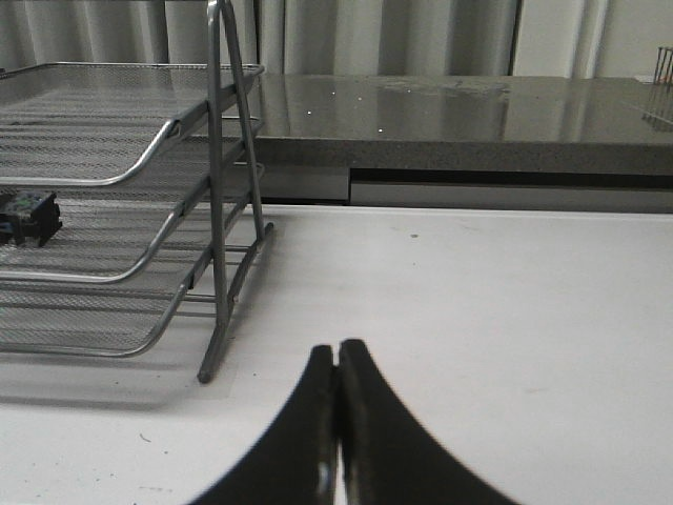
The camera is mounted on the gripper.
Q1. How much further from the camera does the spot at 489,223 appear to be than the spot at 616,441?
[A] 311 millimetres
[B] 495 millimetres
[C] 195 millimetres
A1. A

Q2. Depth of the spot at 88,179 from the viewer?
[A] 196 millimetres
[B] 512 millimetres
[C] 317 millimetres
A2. C

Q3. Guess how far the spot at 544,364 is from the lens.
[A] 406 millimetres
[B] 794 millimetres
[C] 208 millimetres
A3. A

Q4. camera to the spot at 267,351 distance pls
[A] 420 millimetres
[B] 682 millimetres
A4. A

